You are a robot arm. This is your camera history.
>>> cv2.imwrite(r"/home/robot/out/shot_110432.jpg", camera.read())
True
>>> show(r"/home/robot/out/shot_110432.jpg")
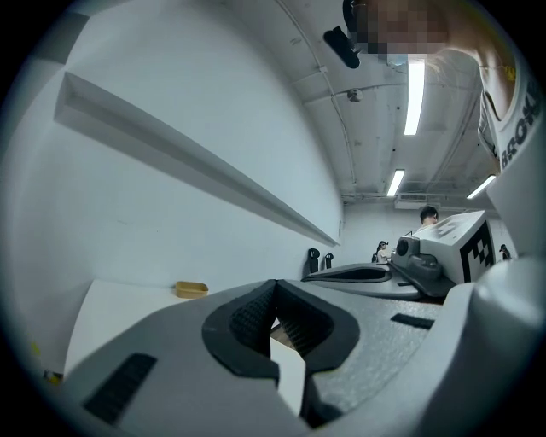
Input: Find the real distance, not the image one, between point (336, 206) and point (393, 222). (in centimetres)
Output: Approximately 257.7 cm.
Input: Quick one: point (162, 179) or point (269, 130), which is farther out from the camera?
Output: Point (269, 130).
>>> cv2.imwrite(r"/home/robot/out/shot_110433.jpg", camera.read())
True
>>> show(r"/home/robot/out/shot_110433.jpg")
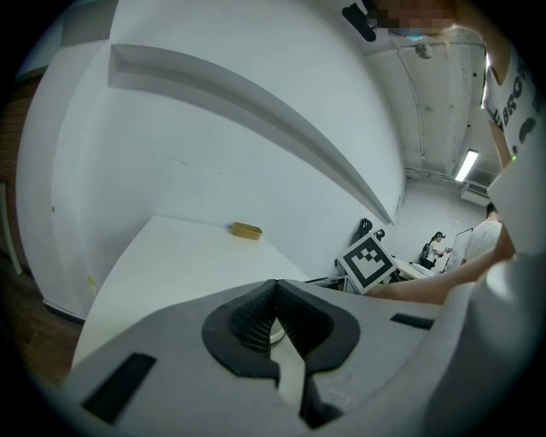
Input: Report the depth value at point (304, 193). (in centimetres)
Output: Approximately 102.3 cm.
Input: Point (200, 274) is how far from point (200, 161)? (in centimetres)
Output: Approximately 54.6 cm.
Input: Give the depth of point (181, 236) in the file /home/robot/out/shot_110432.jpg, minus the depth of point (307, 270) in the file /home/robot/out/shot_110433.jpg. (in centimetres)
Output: -74.2 cm.
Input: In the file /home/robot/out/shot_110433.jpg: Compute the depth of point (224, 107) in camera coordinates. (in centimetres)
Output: Approximately 54.4 cm.
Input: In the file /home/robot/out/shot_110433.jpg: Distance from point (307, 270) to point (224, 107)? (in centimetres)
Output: Approximately 157.6 cm.
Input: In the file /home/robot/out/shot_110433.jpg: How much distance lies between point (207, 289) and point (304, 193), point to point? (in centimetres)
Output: Approximately 93.7 cm.
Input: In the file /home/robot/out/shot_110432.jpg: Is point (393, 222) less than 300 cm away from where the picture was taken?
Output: Nope.
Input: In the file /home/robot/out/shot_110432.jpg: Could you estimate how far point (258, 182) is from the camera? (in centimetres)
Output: Approximately 94.8 cm.
